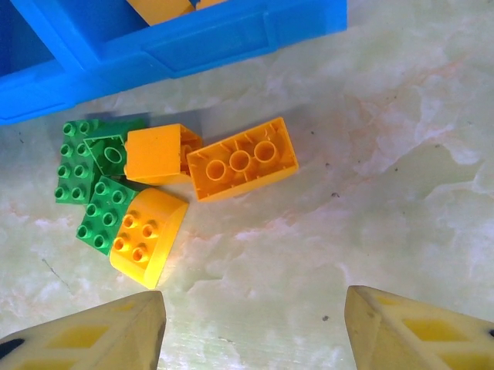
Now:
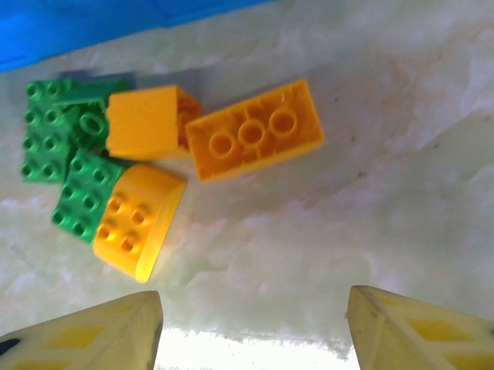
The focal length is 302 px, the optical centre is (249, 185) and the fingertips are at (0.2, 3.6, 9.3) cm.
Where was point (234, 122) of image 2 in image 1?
[226, 152]
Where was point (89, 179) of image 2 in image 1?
[109, 199]
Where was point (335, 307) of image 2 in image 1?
[314, 312]
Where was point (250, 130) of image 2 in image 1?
[239, 158]
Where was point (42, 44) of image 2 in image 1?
[78, 93]
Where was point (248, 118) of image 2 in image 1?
[238, 148]
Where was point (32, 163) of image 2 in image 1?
[63, 187]
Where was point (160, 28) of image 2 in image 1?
[170, 79]
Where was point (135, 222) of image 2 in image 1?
[144, 235]
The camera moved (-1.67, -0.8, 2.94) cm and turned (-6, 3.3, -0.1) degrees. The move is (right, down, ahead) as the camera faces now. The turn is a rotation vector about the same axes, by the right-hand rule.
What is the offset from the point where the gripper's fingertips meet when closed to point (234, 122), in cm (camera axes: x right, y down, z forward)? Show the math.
In image 1: (226, 152)
Lens distortion: small
With the camera's turn undone = (226, 152) rotated by (6, -3.3, 0.1) degrees = (208, 119)
Disparity in x = 208 - 234 = -26 px
Pixels from centre = 208 - 249 = -41 px
Depth = (focal length × move right - pixels from centre × move ahead) / disparity = (302 × (-1.67) - (-41) × 2.94) / (-26) = (-504.34 - (-120.54)) / (-26) = -383.8 / (-26) = 14.8 cm
Right of the camera = (x - centre x) × depth / focal length = (234 - 249) × 14.8 / 302 = -0.7 cm
Down from the camera = (y - centre y) × depth / focal length = (122 - 185) × 14.8 / 302 = -3.1 cm
Offset = (right, down, depth) - fingertips = (-0.7, -3.1, 14.8) - (0.2, 3.6, 9.3) = (-0.9, -6.7, 5.5) cm
Between the fingers? no
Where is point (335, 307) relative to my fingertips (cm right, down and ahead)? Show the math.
In image 1: (314, 312)
Lens distortion: small
With the camera's turn undone = (314, 312) rotated by (6, -3.3, 0.1) degrees = (294, 275)
Disparity in x = 294 - 335 = -41 px
Pixels from centre = 294 - 249 = 45 px
Depth = (focal length × move right - pixels from centre × move ahead) / disparity = (302 × (-1.67) - 45 × 2.94) / (-41) = (-504.34 - 132.3) / (-41) = -636.64 / (-41) = 15.5 cm
Right of the camera ≈ 4.5 cm
Down from the camera ≈ 6.4 cm
Offset = (right, down, depth) - fingertips = (4.5, 6.4, 15.5) - (0.2, 3.6, 9.3) = (4.3, 2.8, 6.2) cm
Between the fingers? no
